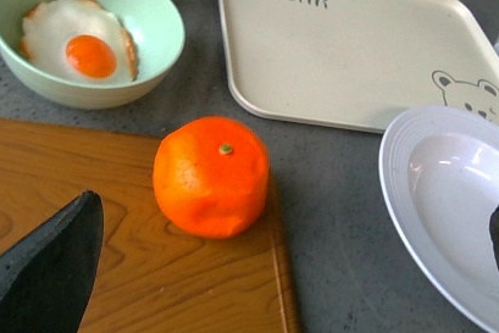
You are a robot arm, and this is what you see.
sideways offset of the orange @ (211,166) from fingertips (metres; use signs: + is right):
-0.03
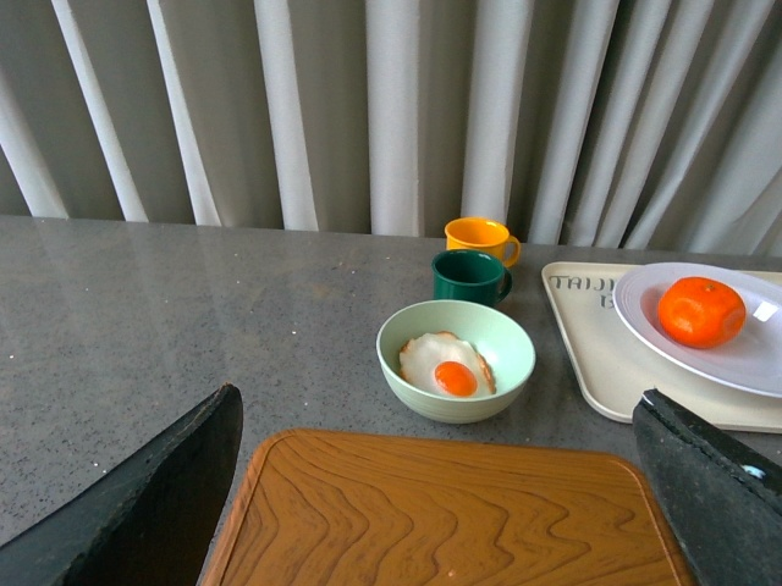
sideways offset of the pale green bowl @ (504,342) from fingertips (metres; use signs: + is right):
0.09
